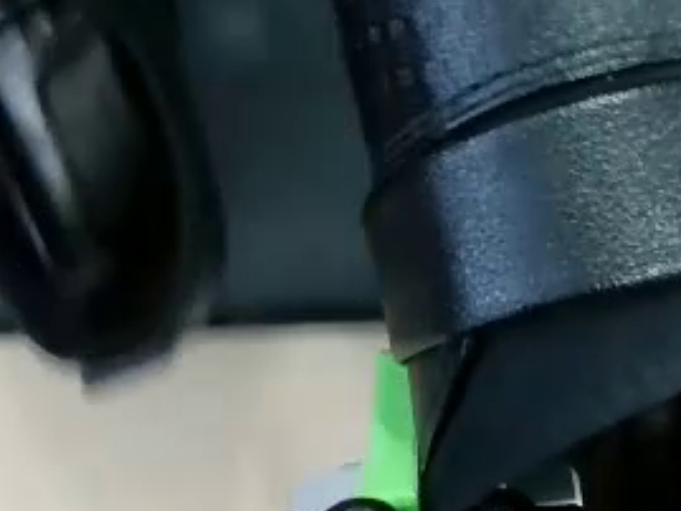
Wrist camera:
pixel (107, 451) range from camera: 39.4 cm
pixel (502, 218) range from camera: 10.2 cm
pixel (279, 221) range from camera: 31.8 cm
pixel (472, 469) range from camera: 10.7 cm
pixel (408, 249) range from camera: 11.4 cm
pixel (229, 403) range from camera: 39.6 cm
